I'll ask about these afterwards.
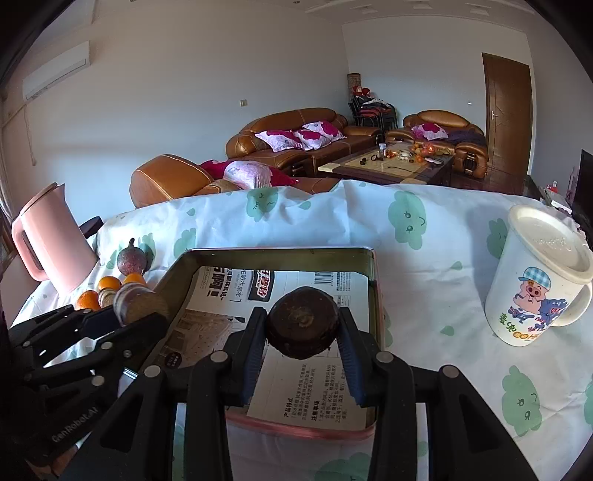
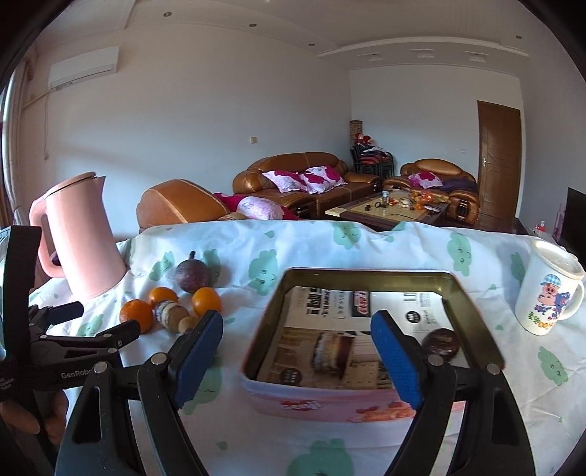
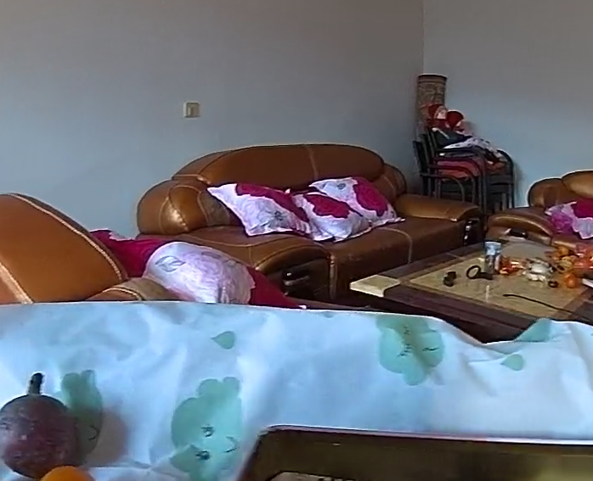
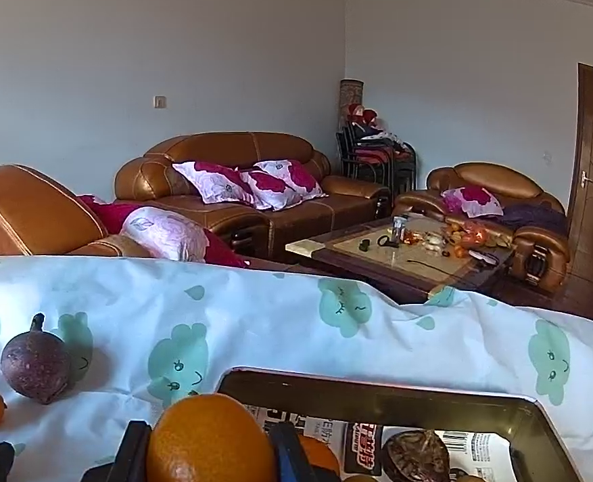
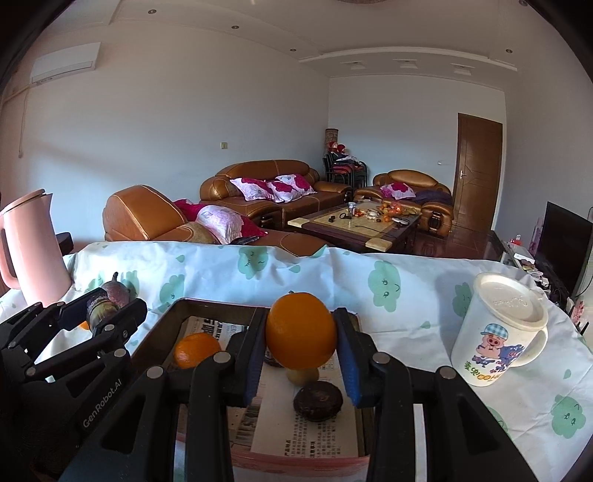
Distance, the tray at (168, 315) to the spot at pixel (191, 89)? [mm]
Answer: About 2848 mm, straight-line.
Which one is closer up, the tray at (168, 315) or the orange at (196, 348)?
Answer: That would be the orange.
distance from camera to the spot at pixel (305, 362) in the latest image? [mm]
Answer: Around 98 mm.
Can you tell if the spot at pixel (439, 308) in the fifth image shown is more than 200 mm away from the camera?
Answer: yes
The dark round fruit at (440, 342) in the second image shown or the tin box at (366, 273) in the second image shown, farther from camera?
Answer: I'd go with the tin box.
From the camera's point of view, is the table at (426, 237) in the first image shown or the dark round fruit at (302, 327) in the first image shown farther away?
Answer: The more distant is the table.
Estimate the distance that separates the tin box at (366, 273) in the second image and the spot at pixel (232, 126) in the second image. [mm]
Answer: Somewhere around 2779 mm.
